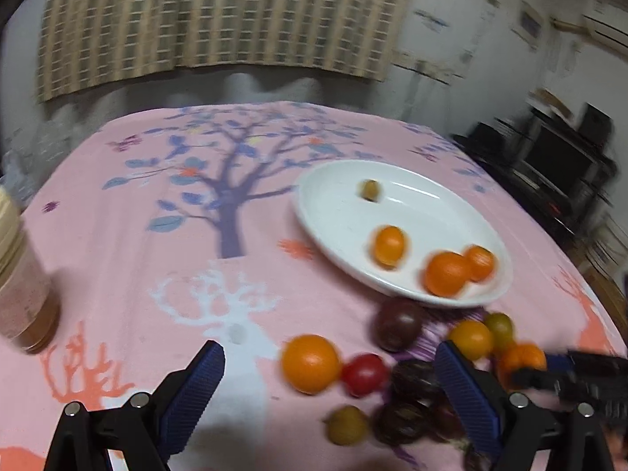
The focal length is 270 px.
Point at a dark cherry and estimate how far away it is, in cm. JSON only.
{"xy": [398, 323], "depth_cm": 18.4}
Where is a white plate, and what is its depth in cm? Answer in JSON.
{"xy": [437, 221], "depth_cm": 34.3}
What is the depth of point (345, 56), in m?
0.736
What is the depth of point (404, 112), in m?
1.101
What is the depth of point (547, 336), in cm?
23.8
